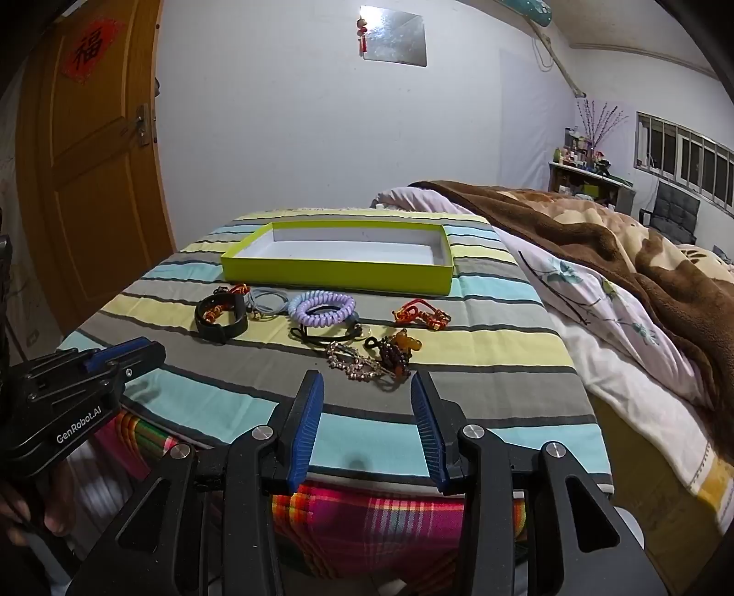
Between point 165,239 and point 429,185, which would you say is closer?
point 429,185

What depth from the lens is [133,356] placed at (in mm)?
135

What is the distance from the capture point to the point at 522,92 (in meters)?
1.41

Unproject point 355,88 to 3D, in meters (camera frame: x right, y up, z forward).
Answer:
(-0.050, 1.164, 1.164)

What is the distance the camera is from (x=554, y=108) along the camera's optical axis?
154.7 centimetres

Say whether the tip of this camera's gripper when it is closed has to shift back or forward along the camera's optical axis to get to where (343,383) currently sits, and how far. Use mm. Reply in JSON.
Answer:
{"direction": "forward", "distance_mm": 67}

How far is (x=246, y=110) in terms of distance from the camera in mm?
1054

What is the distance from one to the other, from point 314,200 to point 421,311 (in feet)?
4.37

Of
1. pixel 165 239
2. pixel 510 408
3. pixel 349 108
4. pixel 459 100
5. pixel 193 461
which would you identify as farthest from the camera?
pixel 459 100

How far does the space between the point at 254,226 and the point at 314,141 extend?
3.244ft

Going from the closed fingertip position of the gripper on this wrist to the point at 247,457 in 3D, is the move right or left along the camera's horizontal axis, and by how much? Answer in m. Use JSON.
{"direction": "left", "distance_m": 0.033}

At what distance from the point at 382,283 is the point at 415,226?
0.519ft

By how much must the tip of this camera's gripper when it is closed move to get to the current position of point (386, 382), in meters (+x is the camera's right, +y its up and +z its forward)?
(0.014, -0.016, 0.067)

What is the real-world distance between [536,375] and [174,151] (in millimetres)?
1612

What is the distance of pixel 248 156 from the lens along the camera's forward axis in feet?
3.89

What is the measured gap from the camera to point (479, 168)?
1.65 meters

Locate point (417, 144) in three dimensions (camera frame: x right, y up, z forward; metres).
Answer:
(0.305, 0.958, 1.436)

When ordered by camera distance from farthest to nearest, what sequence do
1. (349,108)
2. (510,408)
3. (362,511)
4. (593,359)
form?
(349,108)
(593,359)
(510,408)
(362,511)

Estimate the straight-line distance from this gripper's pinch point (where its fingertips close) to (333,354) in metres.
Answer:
0.09

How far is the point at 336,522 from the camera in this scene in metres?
0.11

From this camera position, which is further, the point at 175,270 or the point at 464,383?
the point at 175,270

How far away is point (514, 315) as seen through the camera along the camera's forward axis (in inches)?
10.15

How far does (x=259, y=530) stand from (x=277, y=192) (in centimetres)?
151.5

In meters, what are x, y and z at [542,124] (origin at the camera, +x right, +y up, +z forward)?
(1.462, 1.505, 1.610)

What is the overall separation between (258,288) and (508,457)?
311mm

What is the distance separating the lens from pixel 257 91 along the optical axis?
3.330 ft
